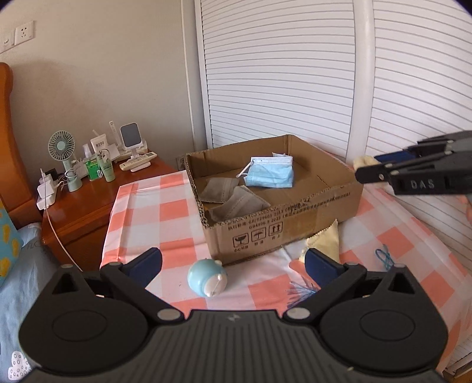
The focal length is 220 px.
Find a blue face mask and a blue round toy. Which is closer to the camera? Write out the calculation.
Blue face mask: pixel (268, 172), depth ~ 40.7 cm
Blue round toy: pixel (207, 278), depth ~ 23.1 cm
Depths: 23.1 < 40.7
Answer: blue round toy
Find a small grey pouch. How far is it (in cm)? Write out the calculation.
Position in the image: (243, 202)
Endpoints: (209, 210), (257, 195)
Span in the image = sqrt((257 - 209)**2 + (210 - 195)**2) = 50 px
Real span ~ 8.3 cm
Distance from the camera = focal length * real span / span in the image = 220 * 8.3 / 50 = 36.5 cm
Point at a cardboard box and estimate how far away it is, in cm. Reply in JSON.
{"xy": [327, 192], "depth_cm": 27.8}
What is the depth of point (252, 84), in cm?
72.6
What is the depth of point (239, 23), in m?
0.617
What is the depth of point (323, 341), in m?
0.046
